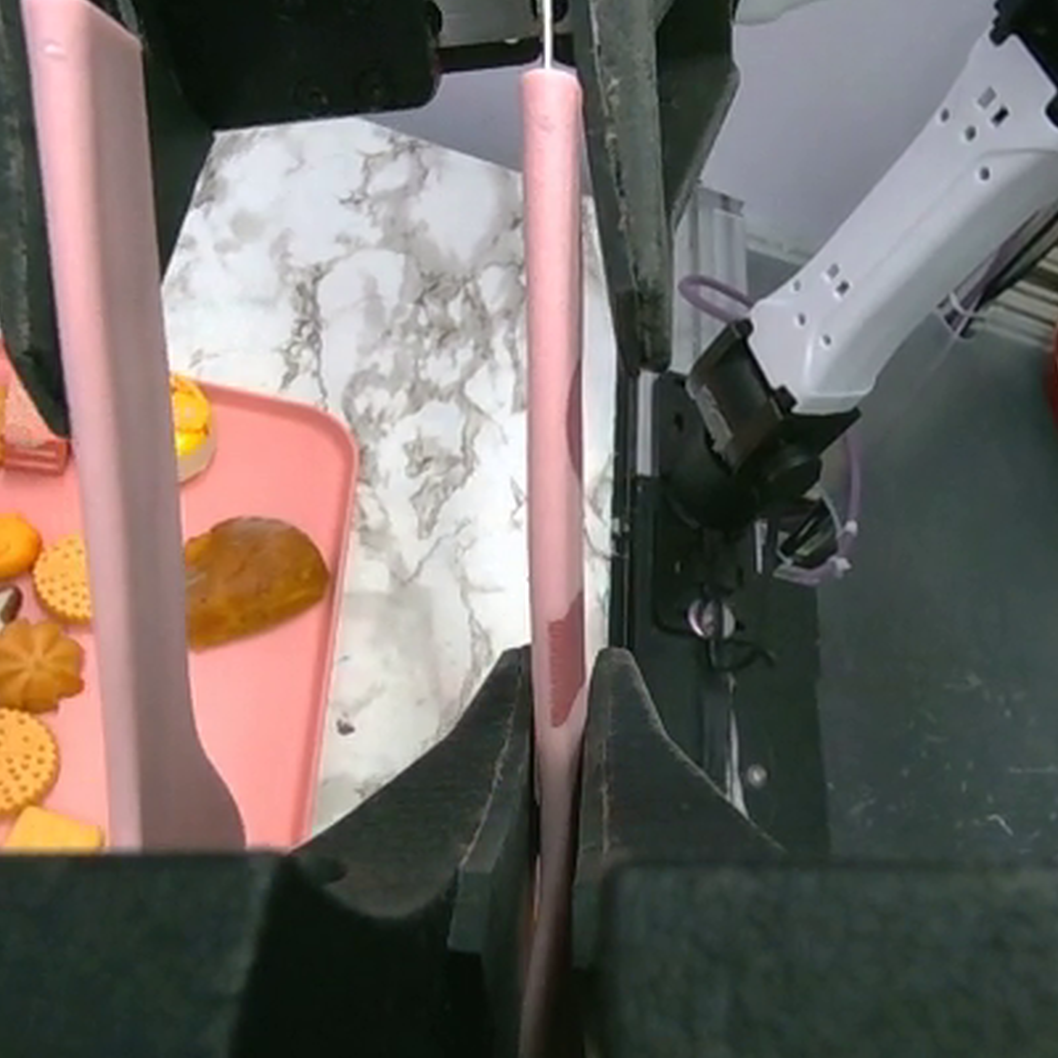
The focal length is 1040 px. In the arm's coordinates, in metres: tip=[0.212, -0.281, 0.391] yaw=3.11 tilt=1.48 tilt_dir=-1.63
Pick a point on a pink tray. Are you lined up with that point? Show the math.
Pink tray: pixel (257, 689)
Where the gripper would land if lowered straight down: (291, 1050)
Error right in the image ≈ -0.044 m
Error up in the image ≈ 0.159 m
Image right, in the arm's axes = (cos(yaw), sin(yaw)) = (cos(3.11), sin(3.11)) = (-1.000, 0.032)
Image up, in the arm's axes = (-sin(yaw), cos(yaw)) = (-0.032, -1.000)
Move = error right × image right + error up × image up = -0.044 × (-1.000, 0.032) + 0.159 × (-0.032, -1.000) = (0.039, -0.160) m
New position = tip + move = (0.212, -0.281) + (0.039, -0.160) = (0.251, -0.441) m
Distance to move = √(0.039² + (-0.160)²) = 0.165 m
Lined up (within 0.02 m)? 0.165 ≥ 0.02, so no
